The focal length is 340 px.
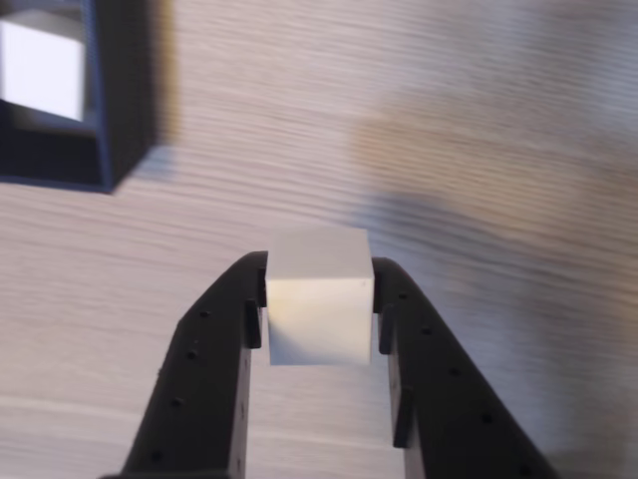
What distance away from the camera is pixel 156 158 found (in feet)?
0.606

